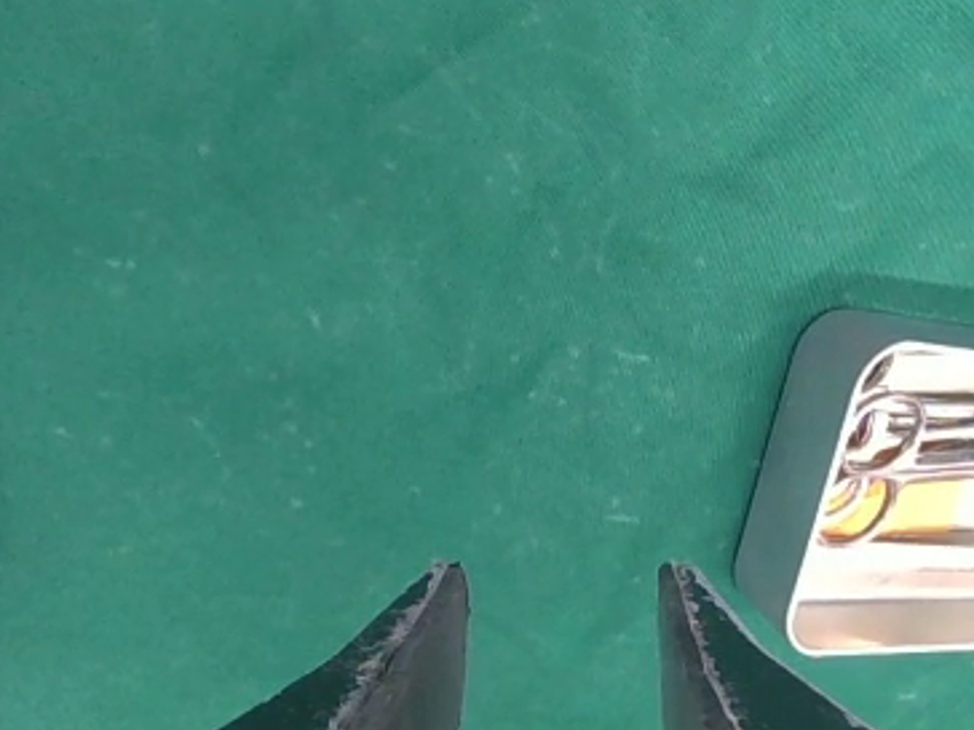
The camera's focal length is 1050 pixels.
Is the left half of the image free of the part of the small rectangular steel tray seen at [862, 597]?
=> yes
If someone blew on the green cloth seen at [317, 175] from the side facing the middle of the photo, which way would it drift in the image, left or right?
=> left
